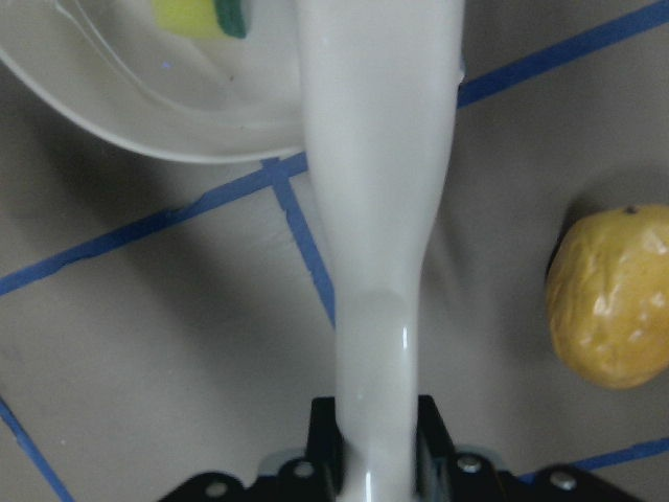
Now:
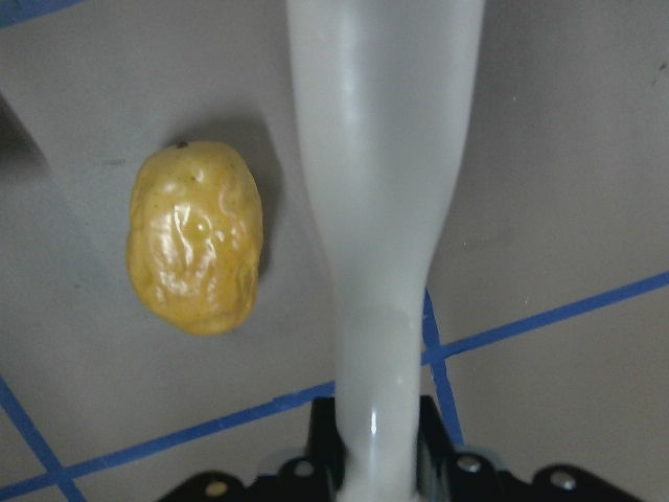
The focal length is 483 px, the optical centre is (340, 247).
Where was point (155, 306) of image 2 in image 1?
[600, 364]
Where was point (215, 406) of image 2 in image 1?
[580, 449]
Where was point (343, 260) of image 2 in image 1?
moved
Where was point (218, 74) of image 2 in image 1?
[633, 136]
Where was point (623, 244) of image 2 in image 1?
out of view
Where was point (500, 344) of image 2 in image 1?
out of view
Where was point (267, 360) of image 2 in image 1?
[638, 406]
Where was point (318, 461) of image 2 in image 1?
on the gripper
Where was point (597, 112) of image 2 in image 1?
out of view
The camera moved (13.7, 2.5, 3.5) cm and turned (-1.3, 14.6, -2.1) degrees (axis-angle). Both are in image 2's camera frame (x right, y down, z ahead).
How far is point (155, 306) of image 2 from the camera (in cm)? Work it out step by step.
Same point in image 1: (600, 364)
Lens distortion: small
Corrected for the turn = (600, 364) rotated by (1.3, -14.6, 2.1) degrees = (453, 349)
Disparity in x = 453 - 155 = 298 px
Pixels from centre = 453 - 340 = 113 px
Depth = (focal length * move right - pixels from centre * move ahead) / disparity = (483 * 13.7 - 113 * 3.5) / 298 = (6617.1 - 395.5) / 298 = 6221.6 / 298 = 20.9 cm
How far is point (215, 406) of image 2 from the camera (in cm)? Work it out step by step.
Same point in image 1: (580, 449)
Lens distortion: small
Corrected for the turn = (580, 449) rotated by (1.3, -14.6, 2.1) degrees = (433, 426)
Disparity in x = 433 - 215 = 218 px
Pixels from centre = 433 - 340 = 93 px
Depth = (focal length * move right - pixels from centre * move ahead) / disparity = (483 * 13.7 - 93 * 3.5) / 218 = (6617.1 - 325.5) / 218 = 6291.6 / 218 = 28.9 cm
